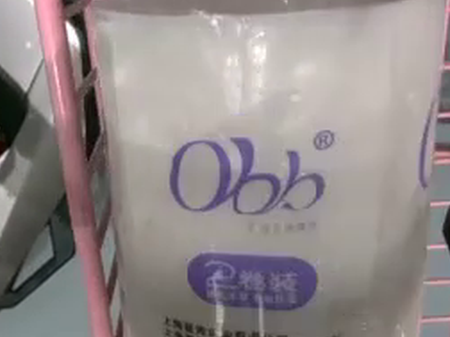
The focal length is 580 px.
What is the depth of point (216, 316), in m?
0.116
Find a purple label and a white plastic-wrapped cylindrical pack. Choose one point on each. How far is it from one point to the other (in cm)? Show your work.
Purple label: at (266, 282), depth ≈ 11.0 cm
White plastic-wrapped cylindrical pack: at (270, 13), depth ≈ 9.0 cm
Difference across the image ≈ 4.4 cm
Depth difference = 11.0 - 9.0 = 2.0 cm
Straight-line distance = √(difference across the image² + depth difference²) = √(4.4² + 2.0²) = 4.8 cm
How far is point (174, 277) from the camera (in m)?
0.117
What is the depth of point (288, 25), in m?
0.090
